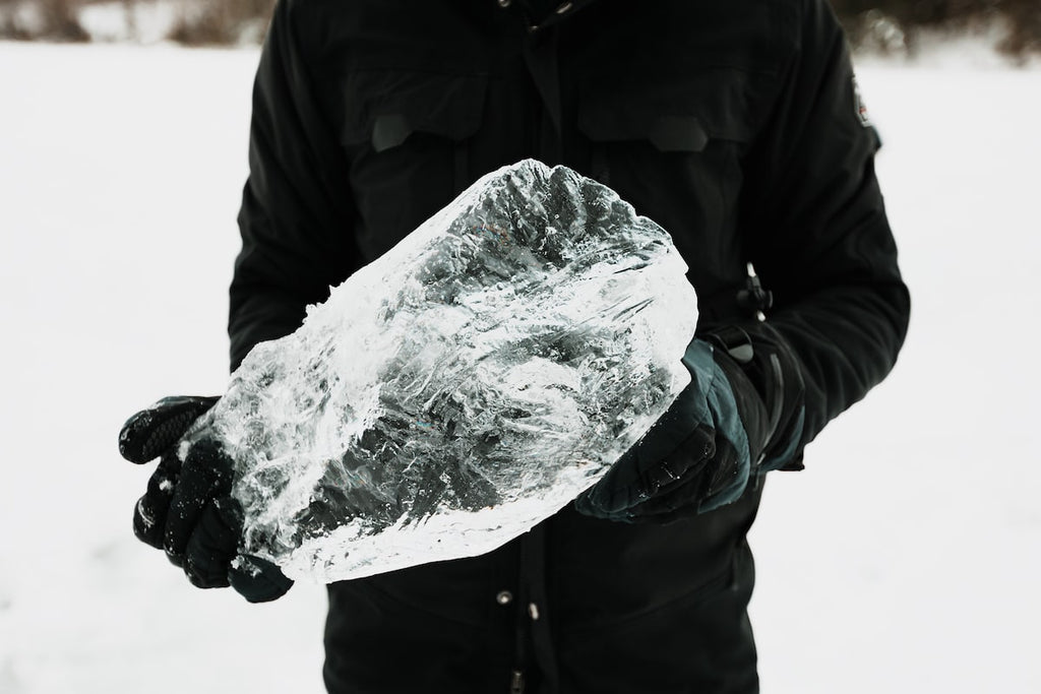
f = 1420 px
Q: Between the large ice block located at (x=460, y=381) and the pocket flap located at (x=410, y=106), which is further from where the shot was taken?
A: pocket flap
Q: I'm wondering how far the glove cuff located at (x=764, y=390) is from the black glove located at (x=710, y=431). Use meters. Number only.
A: 0.13
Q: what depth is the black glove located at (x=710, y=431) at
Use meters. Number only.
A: 1.21
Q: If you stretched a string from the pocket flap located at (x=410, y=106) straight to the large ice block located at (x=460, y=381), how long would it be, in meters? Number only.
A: 0.38
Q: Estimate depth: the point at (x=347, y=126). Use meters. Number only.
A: 1.46
